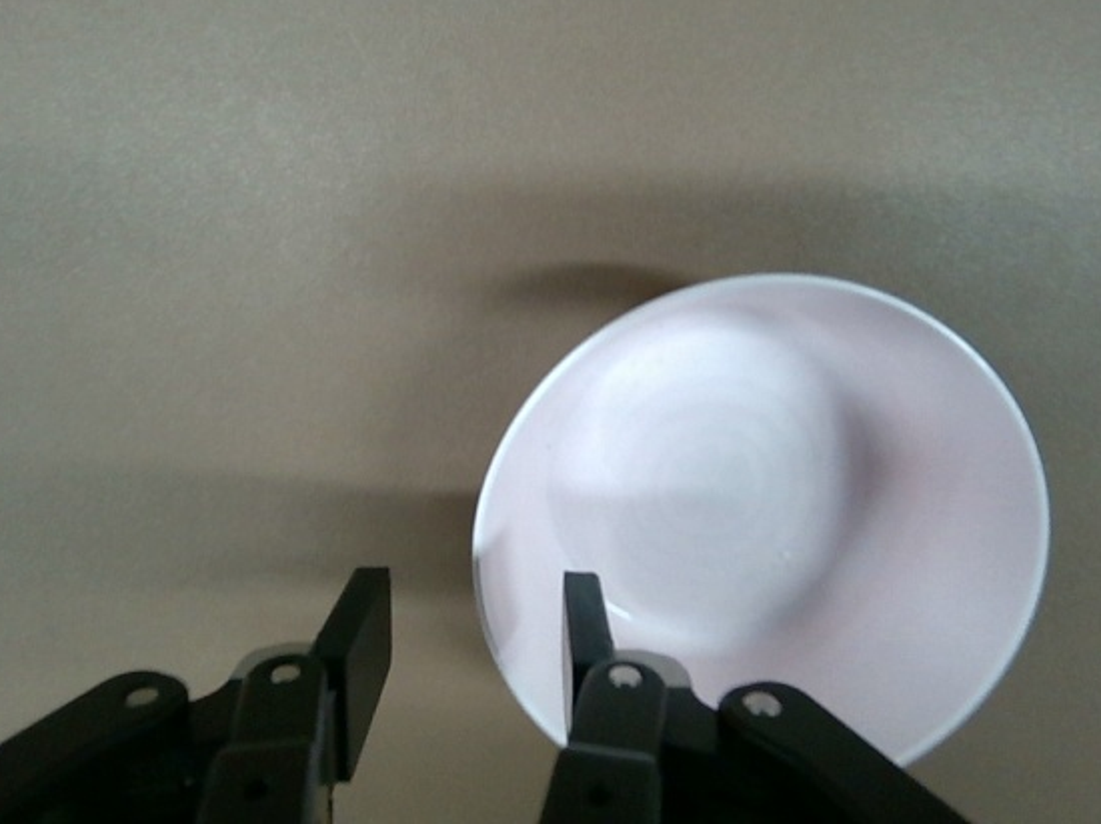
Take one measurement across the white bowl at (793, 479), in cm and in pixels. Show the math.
Real size ~ 12.4 cm
Edge pixels: (482, 495), (1047, 531)
Size in pixels = sqrt((1047 - 482)**2 + (531 - 495)**2) = 566 px
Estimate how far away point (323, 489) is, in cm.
20.9
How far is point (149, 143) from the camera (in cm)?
19.0
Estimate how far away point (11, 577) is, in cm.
21.2
